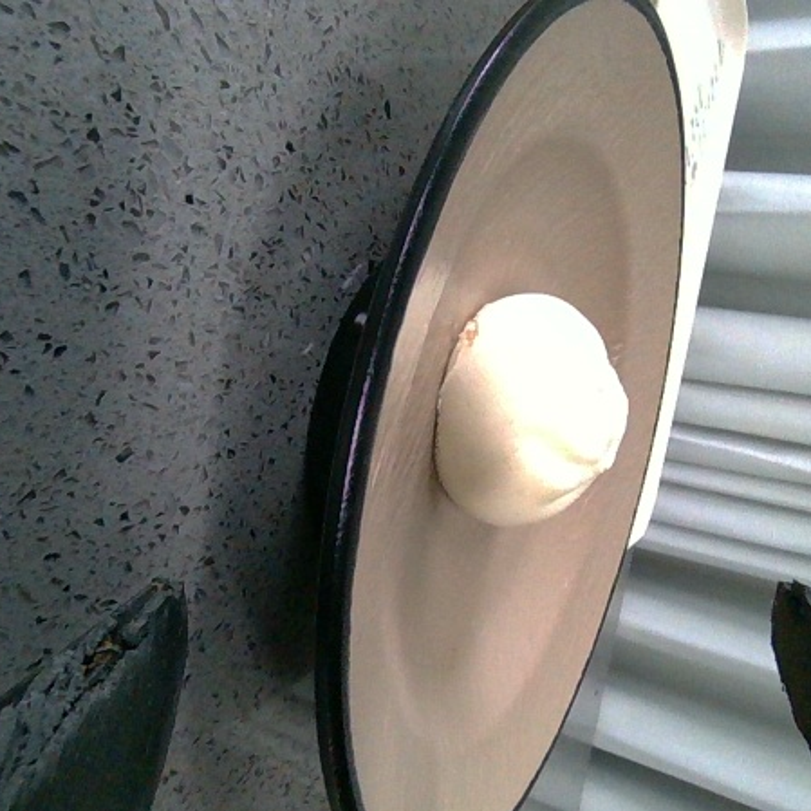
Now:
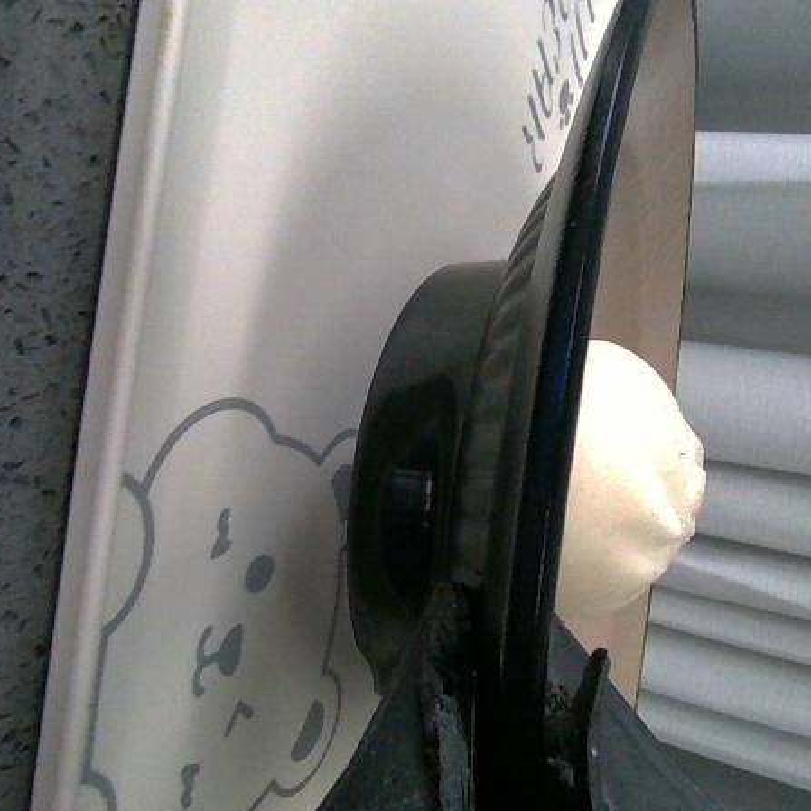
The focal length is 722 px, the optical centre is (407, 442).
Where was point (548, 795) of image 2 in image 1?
on the gripper
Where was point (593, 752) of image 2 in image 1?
on the gripper
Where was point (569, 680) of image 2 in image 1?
on the gripper
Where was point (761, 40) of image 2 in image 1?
out of view
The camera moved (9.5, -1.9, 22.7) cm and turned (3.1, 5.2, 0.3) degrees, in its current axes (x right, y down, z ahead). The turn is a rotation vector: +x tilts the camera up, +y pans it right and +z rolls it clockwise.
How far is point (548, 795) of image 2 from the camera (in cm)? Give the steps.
In image 1: it moves with the camera, so can't triangulate
Depth ≈ 6.9 cm
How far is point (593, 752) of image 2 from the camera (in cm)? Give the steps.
In image 1: it moves with the camera, so can't triangulate
Depth ≈ 6.6 cm
